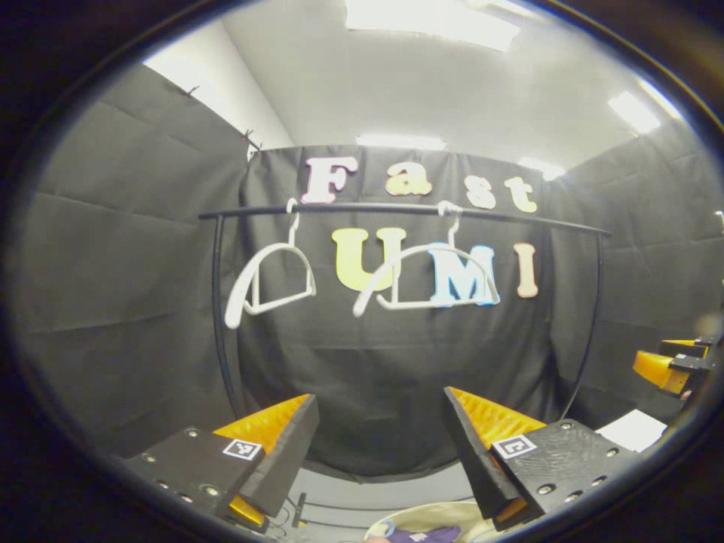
| the point at <326, 246> camera distance (centimeters) | 105.6 |
| the point at <170, 260> vs the point at <526, 248> farther | point at <526, 248> |
| depth at the point at <409, 330> (centimeters) | 92.8 |
| the point at <354, 142> depth value (centimeters) | 274.9 |
